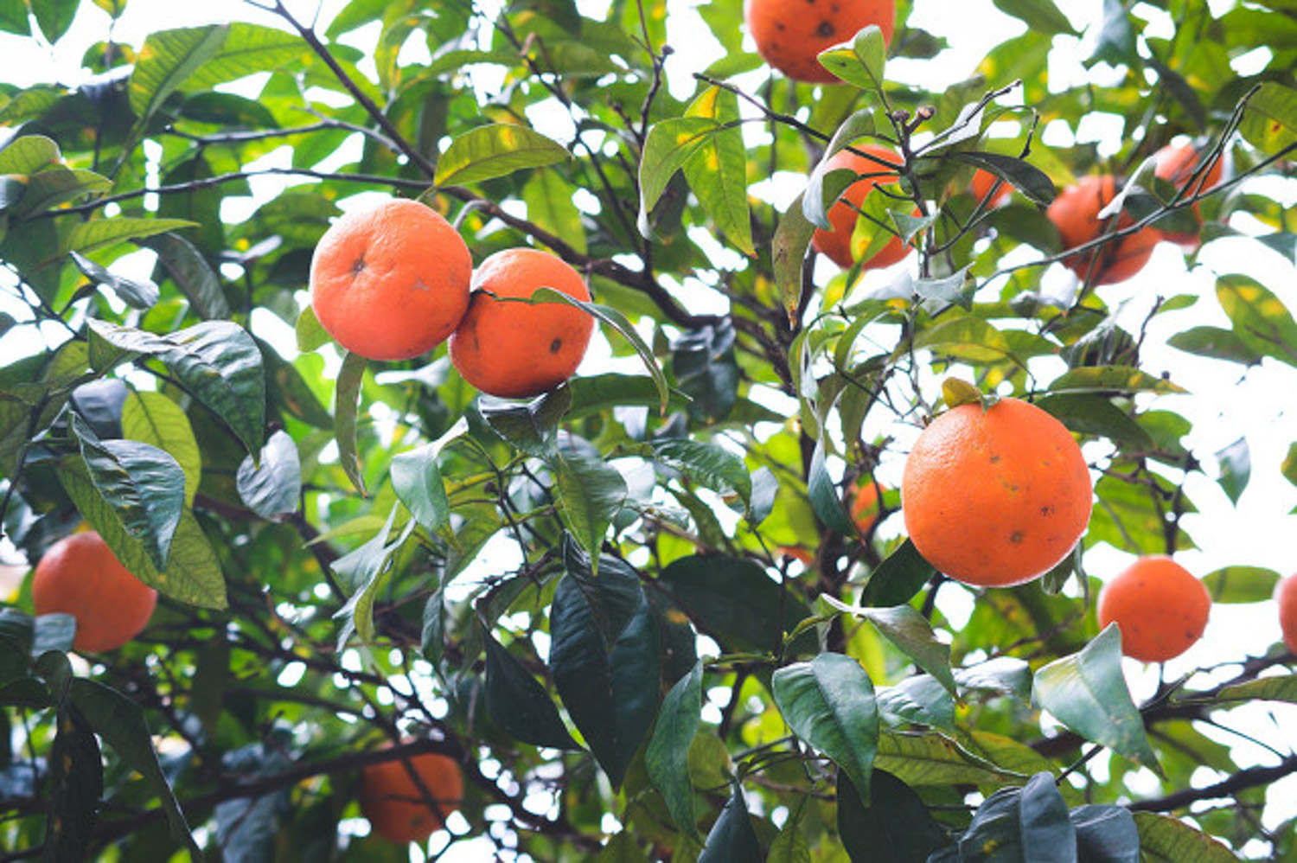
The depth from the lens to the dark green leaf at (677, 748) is twenty-six inches.
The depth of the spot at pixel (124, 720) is twenty-nine inches.
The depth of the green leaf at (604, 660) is twenty-nine inches.
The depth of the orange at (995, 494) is twenty-seven inches.
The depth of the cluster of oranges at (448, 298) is twenty-nine inches.
